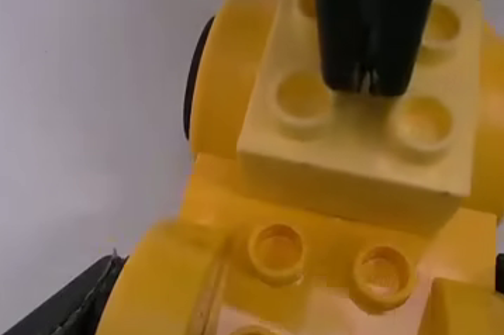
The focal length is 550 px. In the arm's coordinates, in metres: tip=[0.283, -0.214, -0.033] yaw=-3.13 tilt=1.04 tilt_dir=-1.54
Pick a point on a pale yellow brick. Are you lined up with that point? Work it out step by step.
Pale yellow brick: at (362, 140)
Spot straight below the gripper: (296, 289)
Gap right in the picture ≈ 0.010 m
Gap up in the picture ≈ 0.011 m
Picture right, in the arm's axes = (cos(yaw), sin(yaw)) = (cos(-3.13), sin(-3.13)) = (-1.000, -0.012)
Picture up, in the arm's axes = (-sin(yaw), cos(yaw)) = (0.012, -1.000)
Move = gap right × picture right + gap up × picture up = 0.010 × (-1.000, -0.012) + 0.011 × (0.012, -1.000) = (-0.010, -0.011) m
Goal = tip + move = (0.283, -0.214) + (-0.010, -0.011) = (0.273, -0.225) m
Length of the move = √((-0.010)² + (-0.011)²) = 0.015 m
Lined up (within 0.02 m)? 0.015 < 0.02, so yes
